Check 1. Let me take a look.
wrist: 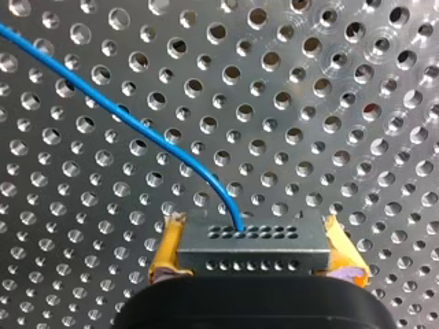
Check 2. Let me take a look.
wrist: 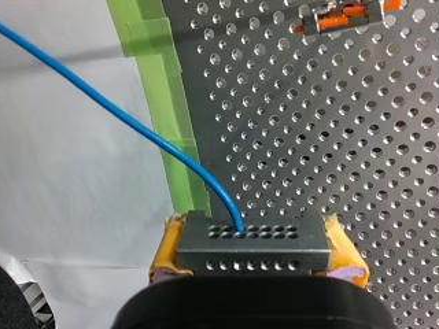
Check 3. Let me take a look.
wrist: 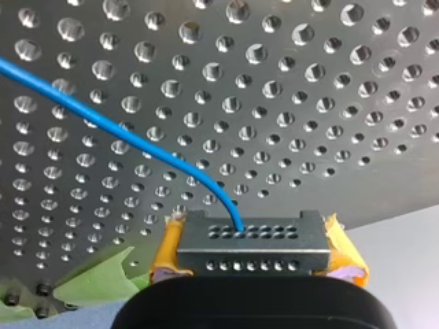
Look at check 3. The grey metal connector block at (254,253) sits 0.108 m from the camera.
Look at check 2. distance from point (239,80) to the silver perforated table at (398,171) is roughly 0.155 m
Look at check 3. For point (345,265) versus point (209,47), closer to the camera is point (345,265).
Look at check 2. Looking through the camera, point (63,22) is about 0.391 m away.
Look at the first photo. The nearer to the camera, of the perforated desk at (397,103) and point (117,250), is the perforated desk at (397,103).
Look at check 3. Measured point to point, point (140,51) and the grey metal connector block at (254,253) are 0.102 m apart.
